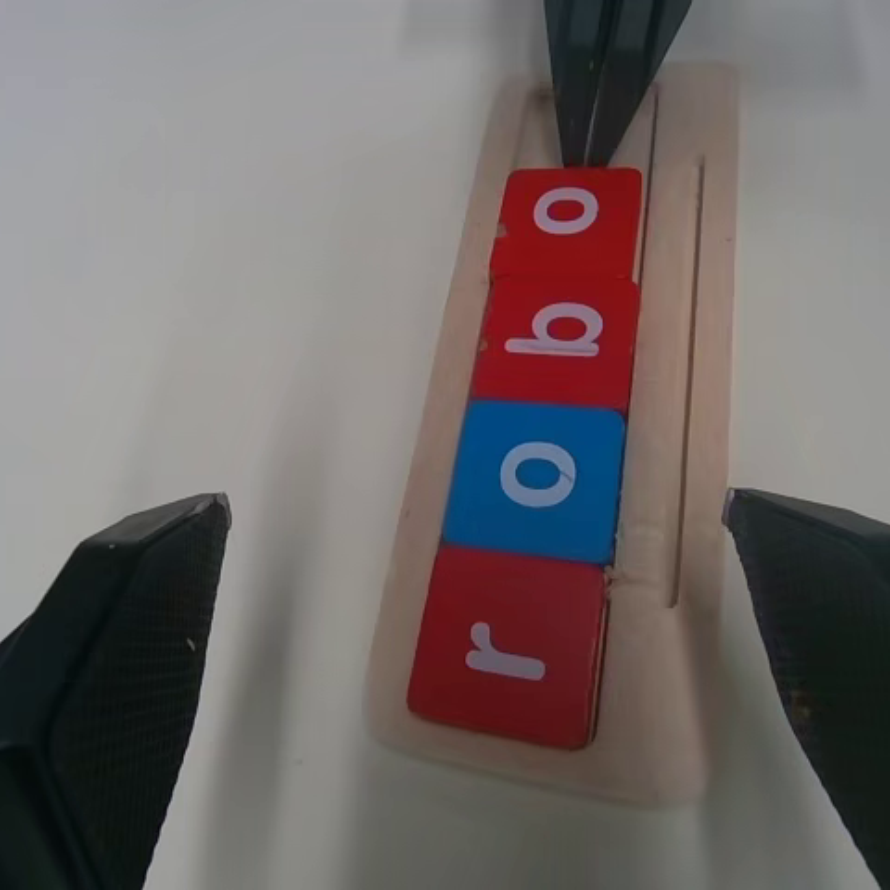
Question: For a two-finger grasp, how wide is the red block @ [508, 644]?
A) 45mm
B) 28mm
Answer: B) 28mm

